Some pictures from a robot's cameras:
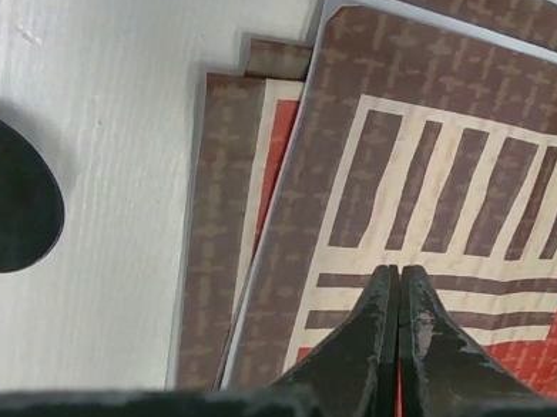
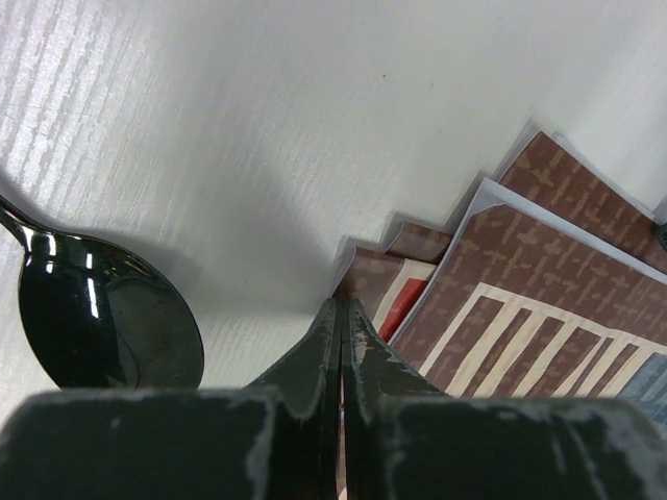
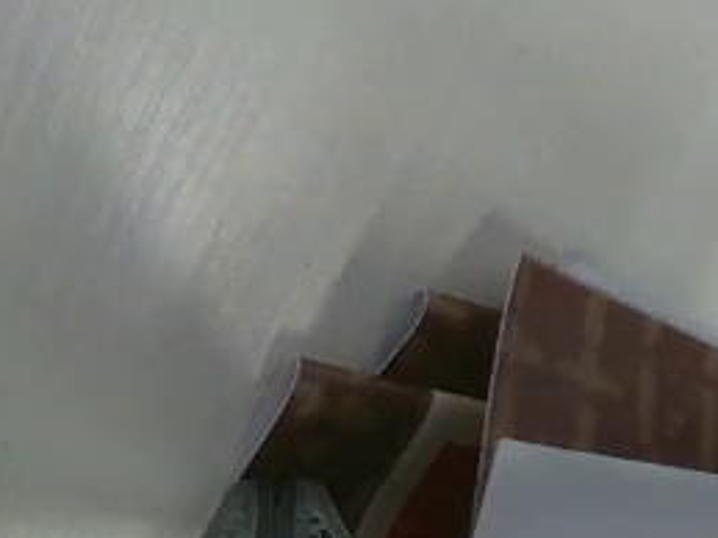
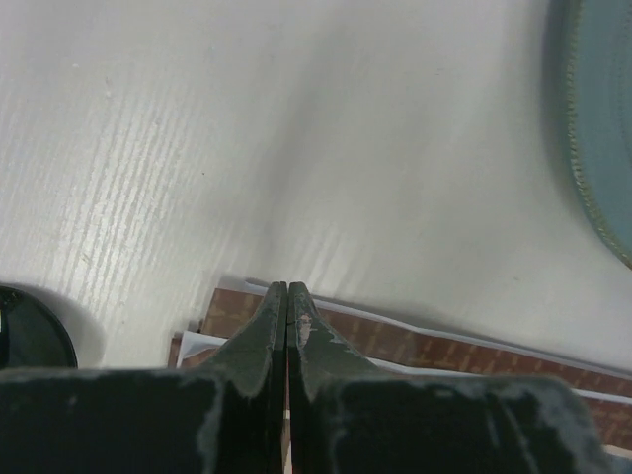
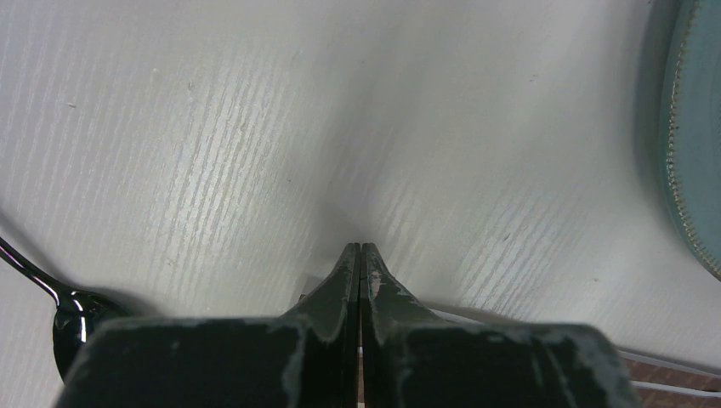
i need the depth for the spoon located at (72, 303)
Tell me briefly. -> Approximately 13.7 centimetres.
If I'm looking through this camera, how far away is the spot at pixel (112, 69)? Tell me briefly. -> 12.0 centimetres or so.
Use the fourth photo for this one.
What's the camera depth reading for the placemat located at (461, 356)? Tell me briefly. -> About 20.3 centimetres.
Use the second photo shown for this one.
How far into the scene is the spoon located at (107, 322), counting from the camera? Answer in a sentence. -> The depth is 11.7 centimetres.
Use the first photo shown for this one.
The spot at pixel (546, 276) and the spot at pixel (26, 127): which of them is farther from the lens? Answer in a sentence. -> The spot at pixel (546, 276) is further away.
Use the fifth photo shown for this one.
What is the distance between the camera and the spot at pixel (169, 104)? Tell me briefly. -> About 12.6 centimetres from the camera.
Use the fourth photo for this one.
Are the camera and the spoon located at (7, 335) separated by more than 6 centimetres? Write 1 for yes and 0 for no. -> 1
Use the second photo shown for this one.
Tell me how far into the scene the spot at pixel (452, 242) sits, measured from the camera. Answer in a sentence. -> That's 15.1 centimetres.
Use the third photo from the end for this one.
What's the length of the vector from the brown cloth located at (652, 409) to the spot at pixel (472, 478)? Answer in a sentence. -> That's roughly 2.5 centimetres.
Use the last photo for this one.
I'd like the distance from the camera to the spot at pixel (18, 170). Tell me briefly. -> Approximately 12.7 centimetres.
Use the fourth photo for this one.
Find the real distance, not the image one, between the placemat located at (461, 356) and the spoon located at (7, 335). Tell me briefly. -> Around 19.3 centimetres.
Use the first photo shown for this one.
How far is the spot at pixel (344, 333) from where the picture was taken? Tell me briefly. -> Close to 9.9 centimetres.
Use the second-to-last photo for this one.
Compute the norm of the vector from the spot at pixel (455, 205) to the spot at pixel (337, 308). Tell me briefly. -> approx 6.7 centimetres
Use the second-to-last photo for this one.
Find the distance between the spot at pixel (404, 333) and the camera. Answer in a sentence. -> It's roughly 19.4 centimetres from the lens.
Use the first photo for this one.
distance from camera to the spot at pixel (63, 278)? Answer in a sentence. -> It's about 21.6 centimetres away.
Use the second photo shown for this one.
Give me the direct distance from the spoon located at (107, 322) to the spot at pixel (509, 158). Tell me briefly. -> 12.9 centimetres or so.
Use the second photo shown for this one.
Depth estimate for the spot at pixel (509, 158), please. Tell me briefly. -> Depth: 14.6 centimetres.
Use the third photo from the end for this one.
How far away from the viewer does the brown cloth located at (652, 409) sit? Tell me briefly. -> 15.6 centimetres, roughly.
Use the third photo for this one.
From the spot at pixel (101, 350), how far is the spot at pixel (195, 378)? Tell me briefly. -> About 1.2 centimetres.
